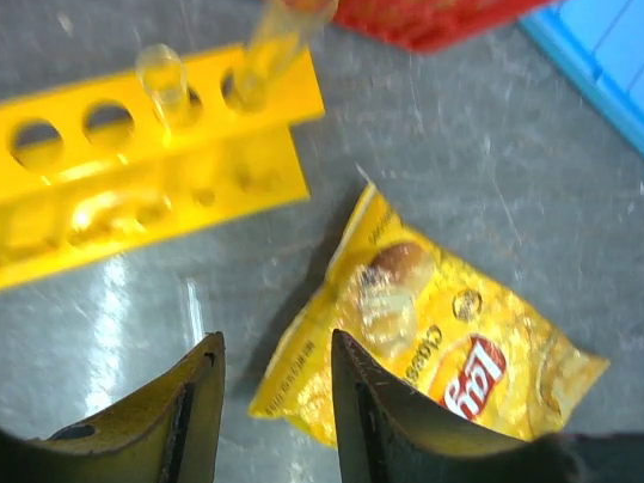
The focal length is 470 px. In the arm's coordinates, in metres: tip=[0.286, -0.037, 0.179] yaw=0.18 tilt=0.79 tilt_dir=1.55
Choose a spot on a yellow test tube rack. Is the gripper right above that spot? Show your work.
Yellow test tube rack: pixel (115, 167)
Spot straight below the gripper: (229, 288)
Offset right in the image ≈ -0.058 m
Offset up in the image ≈ 0.065 m
Image right, in the arm's axes = (cos(yaw), sin(yaw)) = (cos(0.18), sin(0.18)) = (0.984, 0.179)
Image up, in the arm's axes = (-sin(yaw), cos(yaw)) = (-0.179, 0.984)
Move = offset right × image right + offset up × image up = -0.058 × (0.984, 0.179) + 0.065 × (-0.179, 0.984) = (-0.069, 0.054) m
New position = tip + move = (0.286, -0.037) + (-0.069, 0.054) = (0.217, 0.017) m
Distance to move = √((-0.069)² + 0.054²) = 0.088 m
Lined up (within 0.02 m)? 0.088 ≥ 0.02, so no
